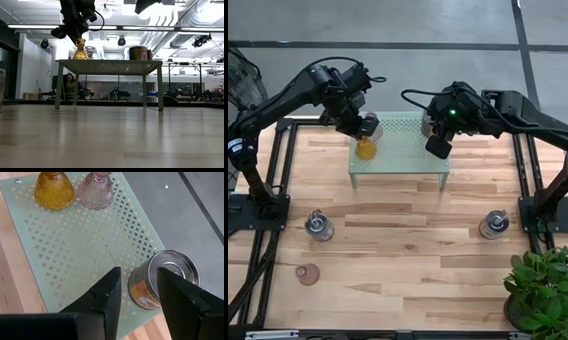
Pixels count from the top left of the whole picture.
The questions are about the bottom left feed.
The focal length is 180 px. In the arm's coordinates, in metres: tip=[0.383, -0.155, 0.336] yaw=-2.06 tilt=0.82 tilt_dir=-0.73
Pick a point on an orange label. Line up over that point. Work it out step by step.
Orange label: pixel (143, 293)
Going straight down, the gripper lands at: (93, 312)
Error right in the image ≈ 0.051 m
Error up in the image ≈ 0.011 m
Image right, in the arm's axes = (cos(yaw), sin(yaw)) = (cos(-2.06), sin(-2.06)) = (-0.470, -0.883)
Image up, in the arm's axes = (-sin(yaw), cos(yaw)) = (0.883, -0.470)
Move = error right · image right + error up · image up = 0.051 · (-0.470, -0.883) + 0.011 · (0.883, -0.470) = (-0.014, -0.050) m
New position = tip + move = (0.383, -0.155) + (-0.014, -0.050) = (0.369, -0.205) m
Distance to move = √((-0.014)² + (-0.050)²) = 0.052 m
Lined up before moving (within 0.02 m)? 0.052 ≥ 0.02, so no
